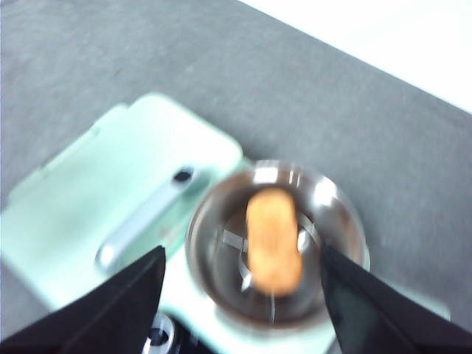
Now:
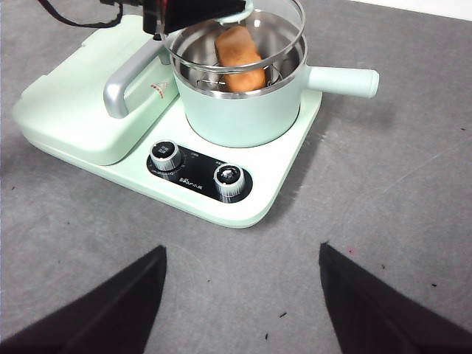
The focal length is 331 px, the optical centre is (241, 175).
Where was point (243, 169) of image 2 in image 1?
out of view
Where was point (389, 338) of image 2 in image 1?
on the gripper
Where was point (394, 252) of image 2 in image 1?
out of view
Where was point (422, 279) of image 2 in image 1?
out of view
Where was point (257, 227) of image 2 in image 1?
out of view
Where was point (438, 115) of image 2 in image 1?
out of view
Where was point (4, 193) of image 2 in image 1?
out of view
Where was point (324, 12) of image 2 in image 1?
[394, 103]
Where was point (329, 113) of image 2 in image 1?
hidden
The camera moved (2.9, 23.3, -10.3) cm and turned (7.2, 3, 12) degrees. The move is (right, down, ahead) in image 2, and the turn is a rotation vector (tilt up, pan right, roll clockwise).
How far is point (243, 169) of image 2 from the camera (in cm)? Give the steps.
Same point in image 1: out of view, so can't triangulate
Estimated depth ≈ 38.4 cm
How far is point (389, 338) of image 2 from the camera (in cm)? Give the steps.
Same point in image 1: it moves with the camera, so can't triangulate
Estimated depth ≈ 7.4 cm
